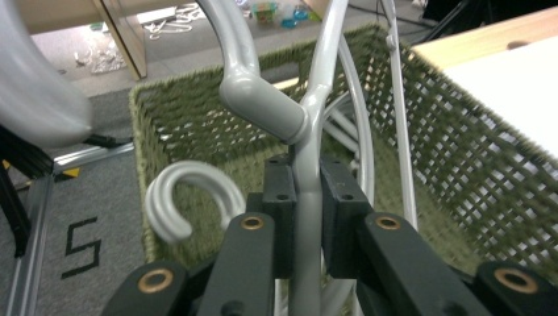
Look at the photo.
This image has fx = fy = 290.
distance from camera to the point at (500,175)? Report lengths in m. In camera coordinates, the point at (500,175) has a depth of 0.217 m.
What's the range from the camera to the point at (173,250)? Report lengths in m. From where the picture was taken, the point at (173,250) is about 0.206 m away.
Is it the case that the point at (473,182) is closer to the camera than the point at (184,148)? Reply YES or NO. YES
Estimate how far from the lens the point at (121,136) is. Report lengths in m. The point at (121,136) appears at a camera distance of 1.263 m.
